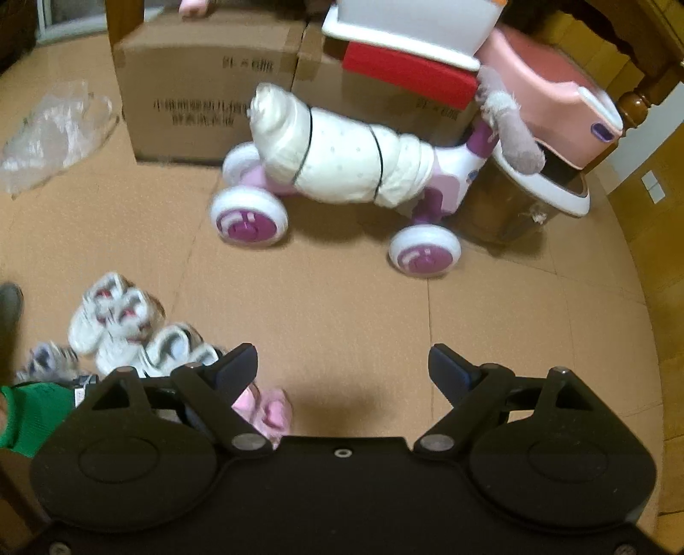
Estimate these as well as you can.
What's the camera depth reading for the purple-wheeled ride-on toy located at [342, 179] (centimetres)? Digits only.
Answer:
43.0
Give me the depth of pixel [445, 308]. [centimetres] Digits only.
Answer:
64.6
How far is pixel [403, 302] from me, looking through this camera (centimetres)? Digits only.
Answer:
62.5
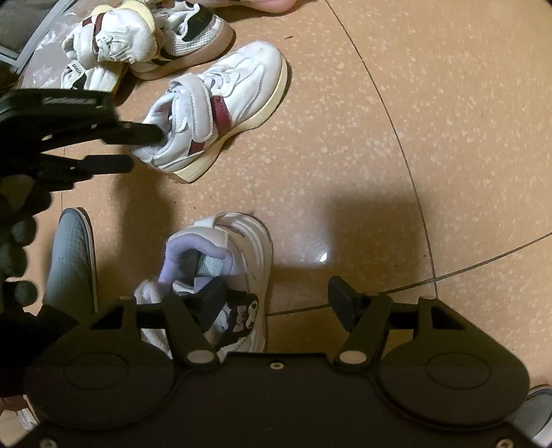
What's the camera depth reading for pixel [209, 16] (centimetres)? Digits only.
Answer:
19.6
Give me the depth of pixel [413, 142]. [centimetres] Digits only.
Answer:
18.1
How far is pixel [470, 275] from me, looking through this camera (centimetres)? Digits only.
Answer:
16.0
